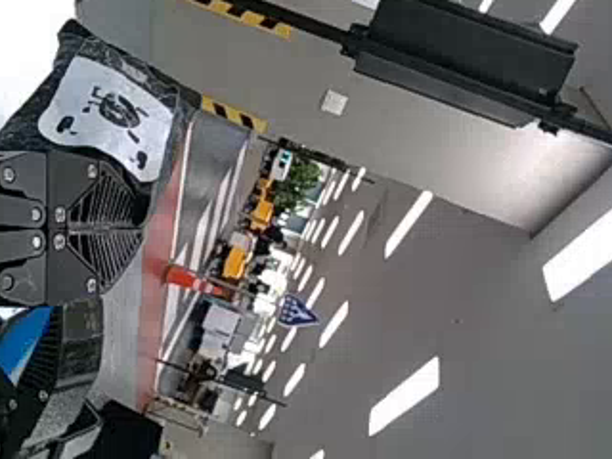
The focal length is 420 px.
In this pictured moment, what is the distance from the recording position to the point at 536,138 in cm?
238.2

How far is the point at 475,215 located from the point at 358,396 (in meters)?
2.357

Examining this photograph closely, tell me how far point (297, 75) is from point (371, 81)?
16.76 inches

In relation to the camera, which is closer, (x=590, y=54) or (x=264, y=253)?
(x=590, y=54)

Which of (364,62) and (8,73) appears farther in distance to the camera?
(364,62)

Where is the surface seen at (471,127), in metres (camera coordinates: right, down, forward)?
(0.927, -0.579, 2.411)

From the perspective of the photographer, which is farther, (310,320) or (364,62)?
(310,320)

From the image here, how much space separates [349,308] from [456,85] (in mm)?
5363

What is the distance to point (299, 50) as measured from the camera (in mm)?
2300

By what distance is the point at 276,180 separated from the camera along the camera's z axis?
11.291 metres

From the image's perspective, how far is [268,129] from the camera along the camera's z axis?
2.659m

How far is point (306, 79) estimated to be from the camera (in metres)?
2.400

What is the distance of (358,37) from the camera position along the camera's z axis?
1.474 meters

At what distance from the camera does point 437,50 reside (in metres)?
1.504

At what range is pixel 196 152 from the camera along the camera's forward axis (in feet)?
14.635

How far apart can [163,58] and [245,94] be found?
1.798 feet

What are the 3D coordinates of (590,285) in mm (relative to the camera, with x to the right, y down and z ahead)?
(1398, 280, 2154)

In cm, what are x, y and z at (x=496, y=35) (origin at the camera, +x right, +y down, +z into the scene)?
(66.1, -68.0, 149.2)

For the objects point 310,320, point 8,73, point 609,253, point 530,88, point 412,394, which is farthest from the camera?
point 310,320

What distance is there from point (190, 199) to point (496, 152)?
3573 millimetres

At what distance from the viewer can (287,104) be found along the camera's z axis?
2524mm

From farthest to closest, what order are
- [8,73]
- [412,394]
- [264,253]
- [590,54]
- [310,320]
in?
[264,253]
[310,320]
[412,394]
[590,54]
[8,73]

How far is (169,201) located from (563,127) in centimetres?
356.3
